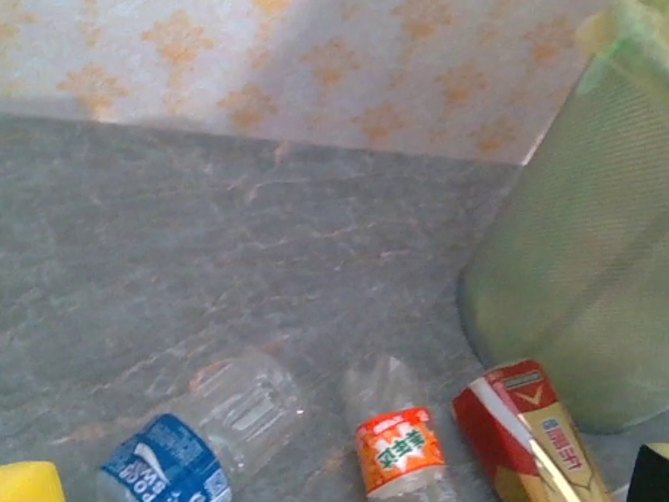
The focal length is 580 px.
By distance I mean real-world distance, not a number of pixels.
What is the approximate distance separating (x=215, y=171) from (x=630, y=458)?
450mm

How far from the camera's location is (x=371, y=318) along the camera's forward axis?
1.637ft

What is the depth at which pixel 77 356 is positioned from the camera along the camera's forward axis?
40.3cm

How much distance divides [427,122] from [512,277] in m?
0.249

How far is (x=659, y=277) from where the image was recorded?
0.349m

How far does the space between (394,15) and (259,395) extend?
36.6 cm

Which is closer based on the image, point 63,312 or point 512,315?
point 63,312

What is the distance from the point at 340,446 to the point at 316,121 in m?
0.340

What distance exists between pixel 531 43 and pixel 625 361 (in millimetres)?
340

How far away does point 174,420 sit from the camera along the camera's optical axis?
1.101ft

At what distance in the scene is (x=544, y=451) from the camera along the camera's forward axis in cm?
38.5

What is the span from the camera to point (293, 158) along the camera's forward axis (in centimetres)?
60.5

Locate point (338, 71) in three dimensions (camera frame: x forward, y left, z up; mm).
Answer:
(569, -4, 175)

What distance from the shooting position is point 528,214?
17.13 inches

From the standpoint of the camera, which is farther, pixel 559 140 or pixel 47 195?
pixel 47 195

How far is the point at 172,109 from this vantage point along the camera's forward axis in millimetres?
565

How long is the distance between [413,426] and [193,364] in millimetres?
166

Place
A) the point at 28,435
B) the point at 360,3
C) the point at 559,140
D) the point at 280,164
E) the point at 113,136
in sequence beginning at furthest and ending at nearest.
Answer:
1. the point at 280,164
2. the point at 113,136
3. the point at 360,3
4. the point at 559,140
5. the point at 28,435

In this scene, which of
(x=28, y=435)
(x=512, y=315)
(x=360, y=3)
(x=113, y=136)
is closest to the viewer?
(x=28, y=435)

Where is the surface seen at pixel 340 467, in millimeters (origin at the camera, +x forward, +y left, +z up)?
(406, -4, -153)

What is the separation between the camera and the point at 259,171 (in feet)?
1.896

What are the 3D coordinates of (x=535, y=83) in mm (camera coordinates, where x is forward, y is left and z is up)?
(626, -218, 181)

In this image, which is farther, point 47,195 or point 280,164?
point 280,164
